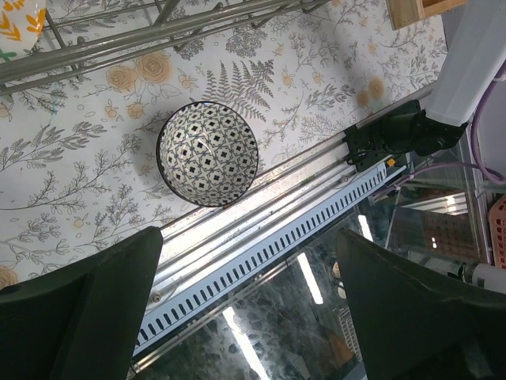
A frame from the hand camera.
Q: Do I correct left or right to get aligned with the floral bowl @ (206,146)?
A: Left.
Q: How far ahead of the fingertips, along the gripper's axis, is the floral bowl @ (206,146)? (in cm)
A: ~17.0 cm.
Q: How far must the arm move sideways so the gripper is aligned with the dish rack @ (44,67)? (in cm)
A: Left by 12.8 cm.
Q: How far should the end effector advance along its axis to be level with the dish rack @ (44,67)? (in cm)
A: ~10.2 cm.
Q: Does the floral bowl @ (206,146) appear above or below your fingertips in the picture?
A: Above.
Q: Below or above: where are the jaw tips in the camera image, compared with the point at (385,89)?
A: Below.
